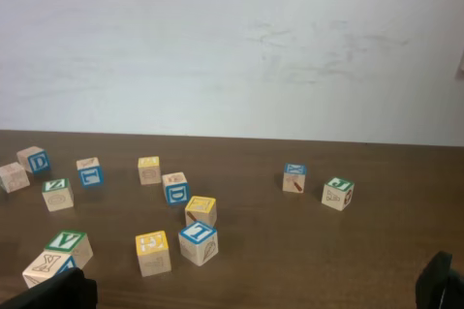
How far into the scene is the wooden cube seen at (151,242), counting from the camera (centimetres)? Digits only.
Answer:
32.5
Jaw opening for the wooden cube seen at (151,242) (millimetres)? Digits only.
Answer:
30
